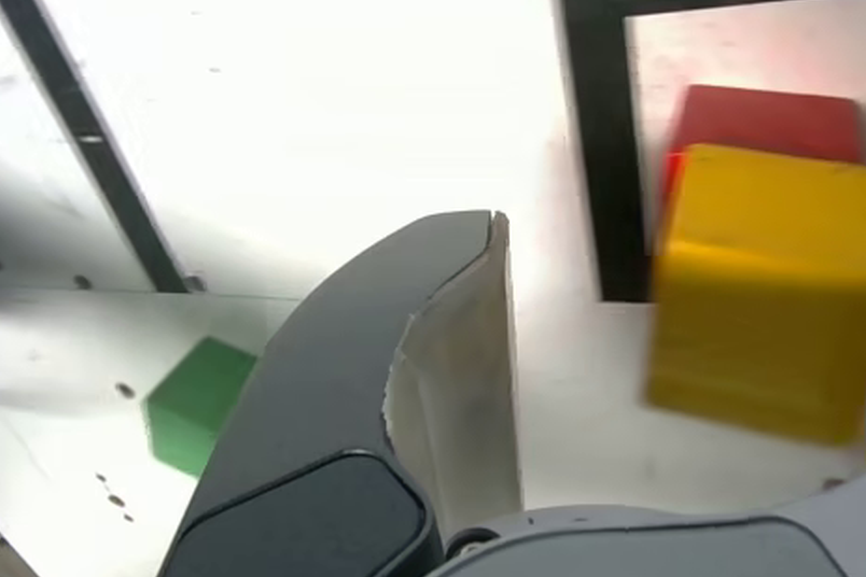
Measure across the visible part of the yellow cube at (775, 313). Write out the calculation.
Physical size ≈ 5.1 cm
Edges: (749, 426), (812, 161)
Size in pixels = √((812 - 749)² + (426 - 161)²) = 272 px
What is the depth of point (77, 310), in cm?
33.0
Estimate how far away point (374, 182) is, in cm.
23.4
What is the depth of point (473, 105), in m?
0.208
